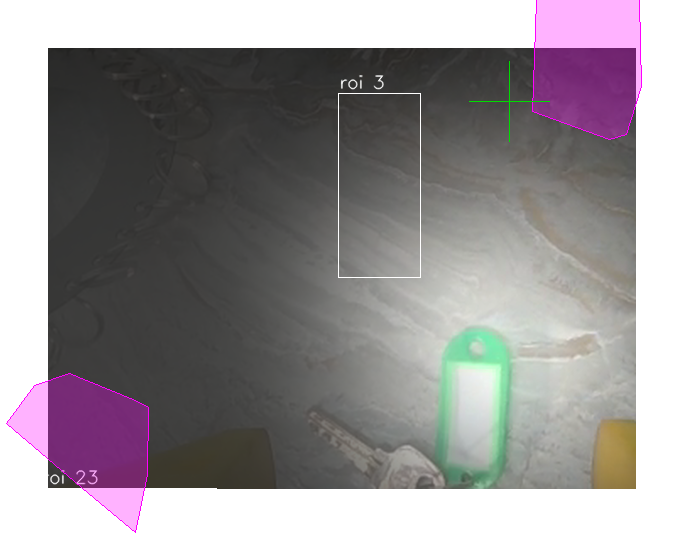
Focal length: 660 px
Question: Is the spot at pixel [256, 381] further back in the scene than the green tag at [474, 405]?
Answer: Yes

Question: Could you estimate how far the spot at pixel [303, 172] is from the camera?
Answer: Approximately 240mm

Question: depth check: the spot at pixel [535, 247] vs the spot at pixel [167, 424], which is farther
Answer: The spot at pixel [167, 424]

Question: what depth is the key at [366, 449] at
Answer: Approximately 222mm

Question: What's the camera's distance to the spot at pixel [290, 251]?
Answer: Approximately 240mm

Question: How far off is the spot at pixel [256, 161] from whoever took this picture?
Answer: Approximately 250mm

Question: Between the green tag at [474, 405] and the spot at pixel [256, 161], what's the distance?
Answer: Approximately 119mm

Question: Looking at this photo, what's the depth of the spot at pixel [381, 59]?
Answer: Approximately 228mm

